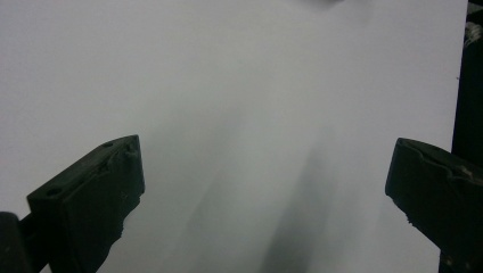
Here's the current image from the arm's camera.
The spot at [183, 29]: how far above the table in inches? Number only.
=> 0.0
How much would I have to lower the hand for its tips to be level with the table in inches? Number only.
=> 1.4
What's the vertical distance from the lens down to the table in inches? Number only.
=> 5.3
